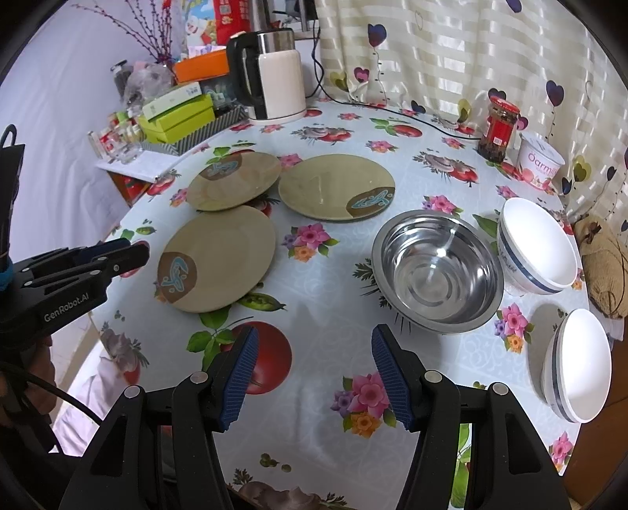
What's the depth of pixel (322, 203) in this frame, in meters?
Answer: I'd estimate 0.283m.
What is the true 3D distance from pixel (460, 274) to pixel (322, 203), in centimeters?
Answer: They're about 17.6cm apart.
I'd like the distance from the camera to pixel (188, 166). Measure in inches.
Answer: Around 16.0in.
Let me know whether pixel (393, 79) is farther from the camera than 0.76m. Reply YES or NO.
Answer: NO
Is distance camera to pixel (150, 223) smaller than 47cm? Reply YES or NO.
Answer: YES
